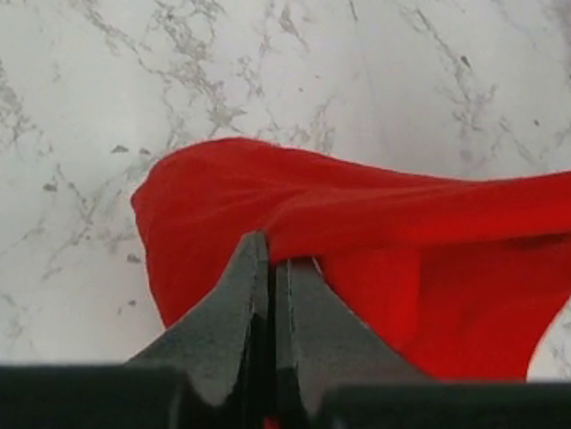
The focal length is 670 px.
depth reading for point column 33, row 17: 551 millimetres
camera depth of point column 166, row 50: 577 millimetres
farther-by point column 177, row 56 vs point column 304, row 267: 458 millimetres
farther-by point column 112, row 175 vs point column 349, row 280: 387 millimetres
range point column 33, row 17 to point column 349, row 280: 501 millimetres
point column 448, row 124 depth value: 637 millimetres
